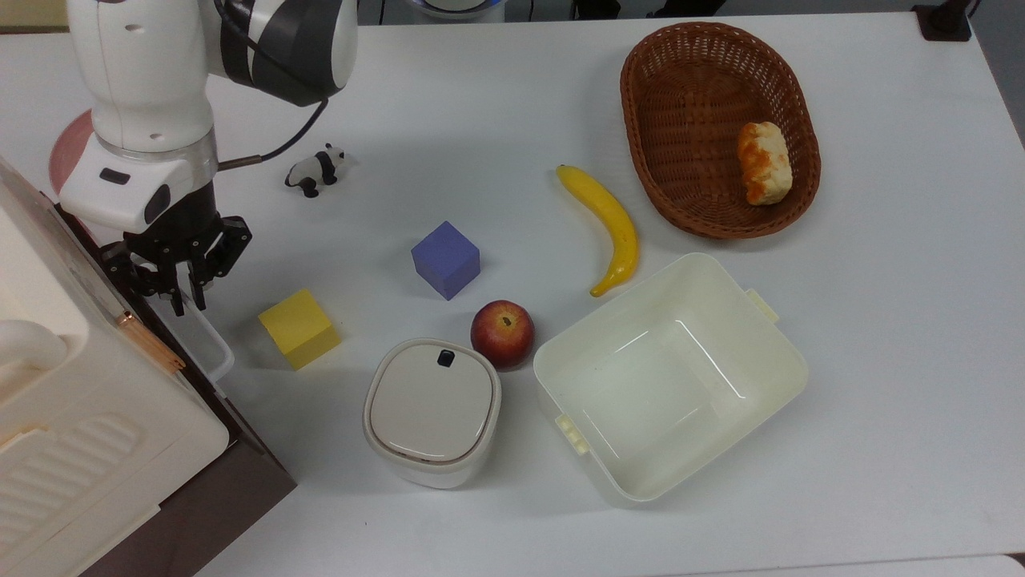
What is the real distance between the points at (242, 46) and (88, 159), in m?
0.144
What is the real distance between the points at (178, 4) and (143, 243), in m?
0.238
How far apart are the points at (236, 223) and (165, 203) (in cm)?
13.6
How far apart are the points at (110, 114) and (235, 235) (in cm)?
18.8
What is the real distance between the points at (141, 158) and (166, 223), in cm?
7.5
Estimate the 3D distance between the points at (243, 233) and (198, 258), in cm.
4.7
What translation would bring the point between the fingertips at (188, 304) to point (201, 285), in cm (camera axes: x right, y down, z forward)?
2.5, -2.0, -2.7
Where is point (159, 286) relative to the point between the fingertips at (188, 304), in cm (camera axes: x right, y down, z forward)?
-0.6, -1.9, -4.8
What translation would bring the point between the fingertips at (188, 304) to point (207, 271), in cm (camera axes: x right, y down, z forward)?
3.2, -3.4, -2.9
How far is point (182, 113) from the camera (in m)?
0.533
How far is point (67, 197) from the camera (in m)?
0.527
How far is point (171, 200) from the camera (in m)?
0.563
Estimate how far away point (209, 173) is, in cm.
59.2
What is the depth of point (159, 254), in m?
0.644
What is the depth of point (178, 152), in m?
0.549
